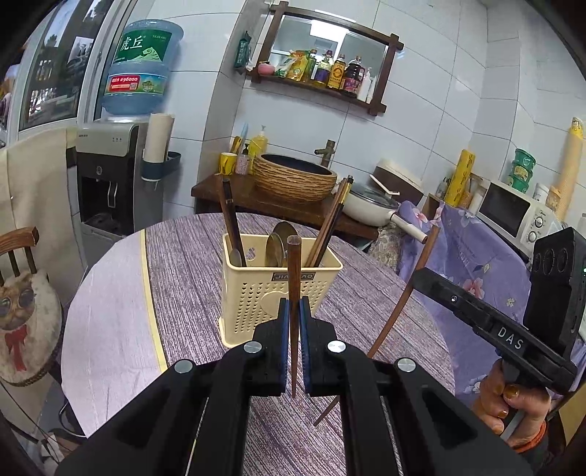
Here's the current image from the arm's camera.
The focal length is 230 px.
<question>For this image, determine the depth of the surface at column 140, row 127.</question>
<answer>Looks like 52.9 cm.</answer>
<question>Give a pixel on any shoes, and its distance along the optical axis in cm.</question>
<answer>I can't tell, because I don't see any shoes.</answer>
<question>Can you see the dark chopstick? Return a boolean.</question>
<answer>true</answer>
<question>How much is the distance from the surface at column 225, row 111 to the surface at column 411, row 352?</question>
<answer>They're about 113.8 cm apart.</answer>
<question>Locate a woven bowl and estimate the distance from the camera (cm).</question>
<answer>column 295, row 179, 83.2 cm</answer>
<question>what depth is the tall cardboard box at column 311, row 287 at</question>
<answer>I can't answer that: there isn't a tall cardboard box in the photo.</answer>
